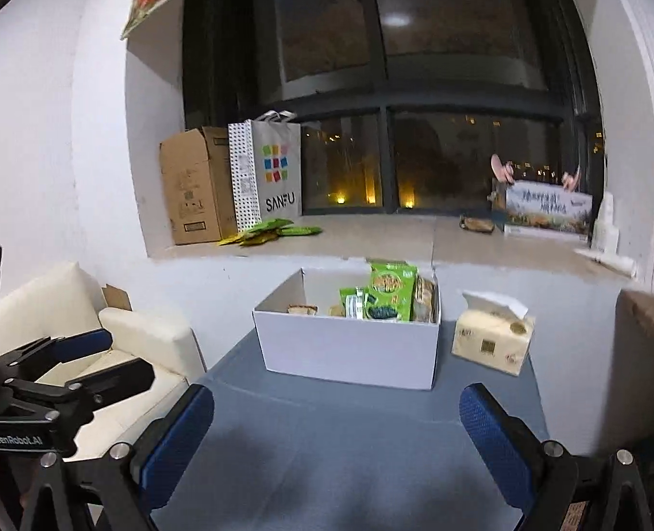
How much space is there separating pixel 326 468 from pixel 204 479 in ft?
0.52

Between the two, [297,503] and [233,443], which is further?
[233,443]

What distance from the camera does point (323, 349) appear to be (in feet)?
1.44

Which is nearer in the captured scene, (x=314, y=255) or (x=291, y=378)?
(x=291, y=378)

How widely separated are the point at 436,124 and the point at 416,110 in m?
0.09

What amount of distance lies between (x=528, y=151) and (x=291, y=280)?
3.183 feet

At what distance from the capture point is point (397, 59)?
909mm

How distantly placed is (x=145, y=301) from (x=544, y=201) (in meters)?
1.43

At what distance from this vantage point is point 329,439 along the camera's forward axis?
13.47 inches

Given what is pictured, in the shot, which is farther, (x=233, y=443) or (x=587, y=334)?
(x=587, y=334)

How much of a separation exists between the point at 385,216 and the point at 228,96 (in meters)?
0.94

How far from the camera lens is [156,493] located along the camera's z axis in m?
0.06

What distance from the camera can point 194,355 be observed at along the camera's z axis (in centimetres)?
95.0

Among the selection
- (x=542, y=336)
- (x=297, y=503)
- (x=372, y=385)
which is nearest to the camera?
(x=297, y=503)

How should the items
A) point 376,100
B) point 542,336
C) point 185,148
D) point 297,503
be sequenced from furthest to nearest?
point 376,100 → point 185,148 → point 542,336 → point 297,503

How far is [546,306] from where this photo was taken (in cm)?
50.1

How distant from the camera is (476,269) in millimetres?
547

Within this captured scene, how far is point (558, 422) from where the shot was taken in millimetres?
550

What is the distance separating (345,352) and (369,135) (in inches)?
35.97

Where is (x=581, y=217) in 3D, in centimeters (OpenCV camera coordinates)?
(76.0, -17.5, 64.3)

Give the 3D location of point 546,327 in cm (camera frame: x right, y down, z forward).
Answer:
(48.3, 12.1, 51.2)

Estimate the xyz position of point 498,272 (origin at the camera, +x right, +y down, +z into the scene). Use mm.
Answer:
(346, 6, 529)

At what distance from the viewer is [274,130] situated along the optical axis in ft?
3.28
